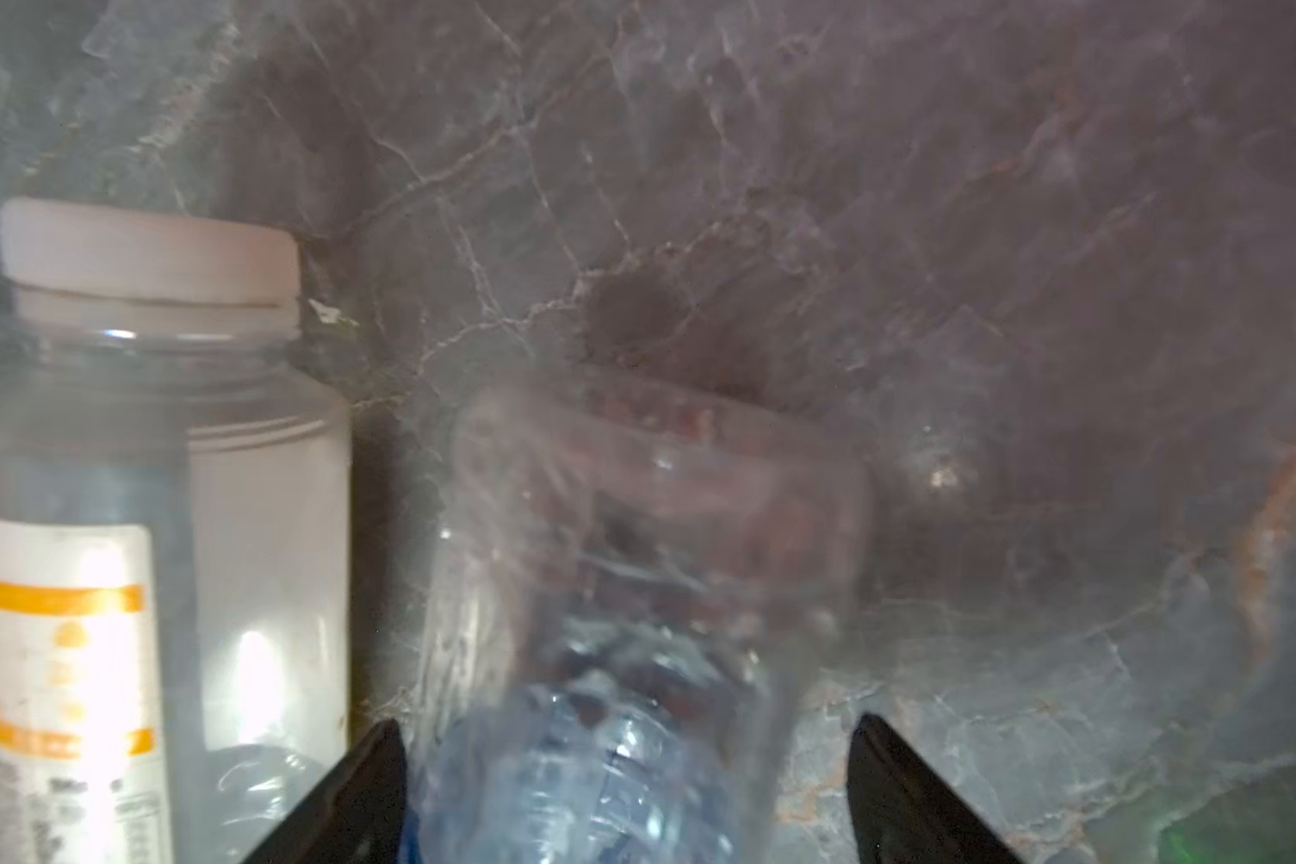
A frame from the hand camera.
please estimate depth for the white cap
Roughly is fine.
0.08 metres
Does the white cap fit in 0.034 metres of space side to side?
Yes
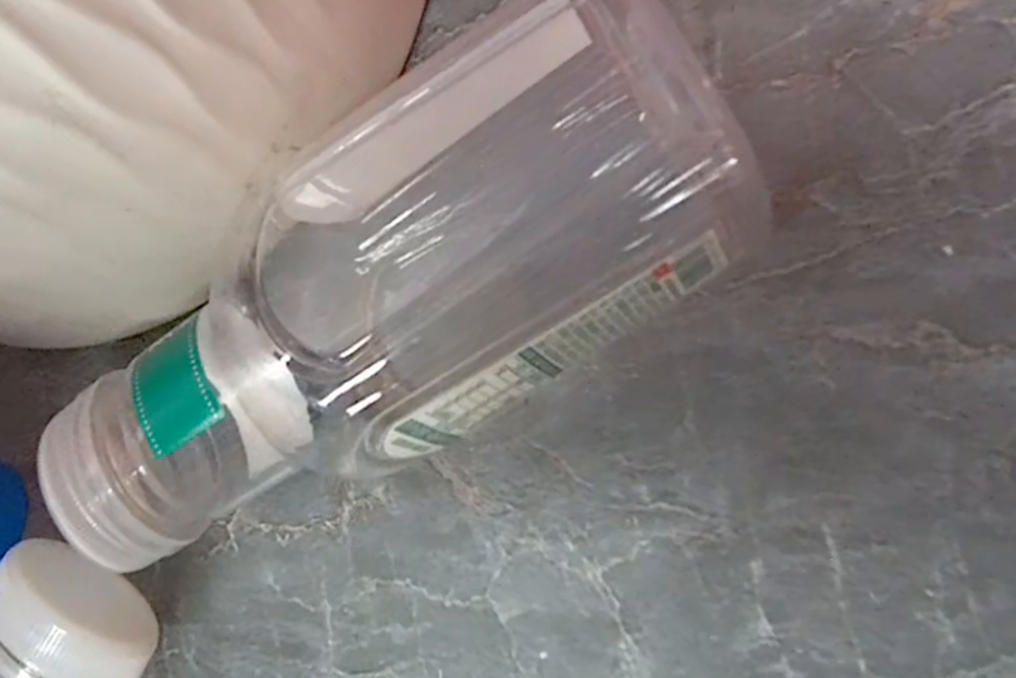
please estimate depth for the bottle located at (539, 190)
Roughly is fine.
0.18 metres
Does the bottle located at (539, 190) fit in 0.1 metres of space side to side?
Yes
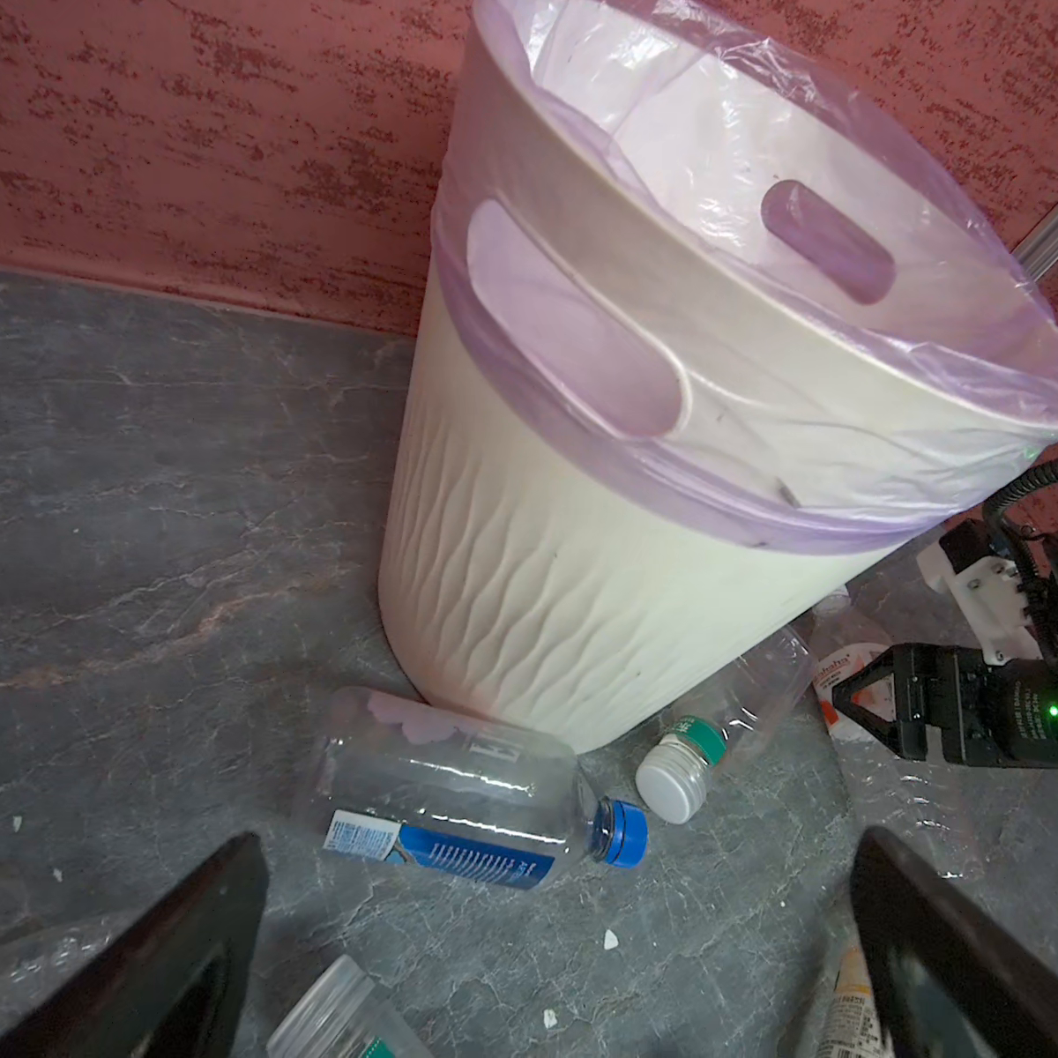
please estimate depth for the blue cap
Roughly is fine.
0.32 metres
